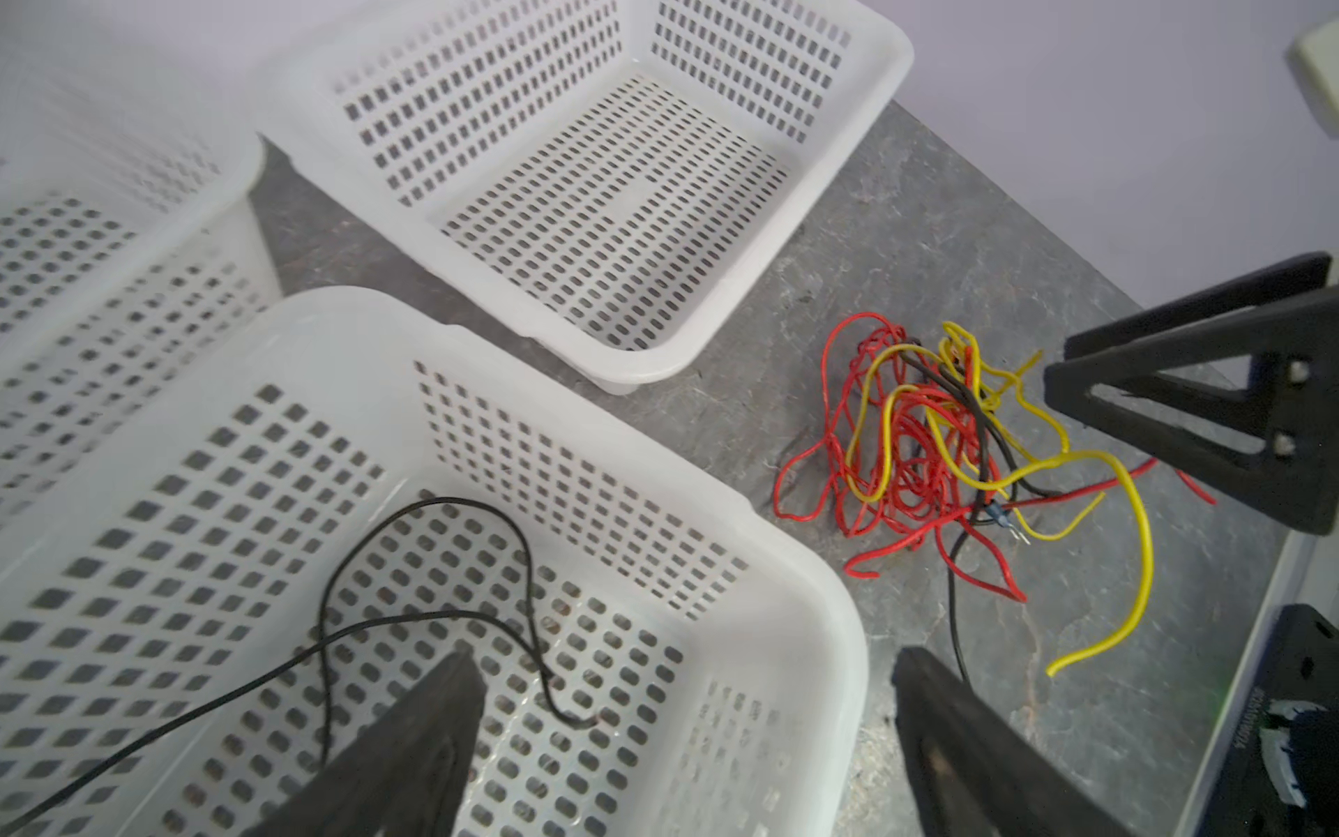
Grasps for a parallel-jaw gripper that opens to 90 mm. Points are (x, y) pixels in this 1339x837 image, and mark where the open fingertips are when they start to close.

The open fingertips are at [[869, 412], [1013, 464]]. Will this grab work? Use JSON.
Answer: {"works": true}

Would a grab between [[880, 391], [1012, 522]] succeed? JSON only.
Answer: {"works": true}

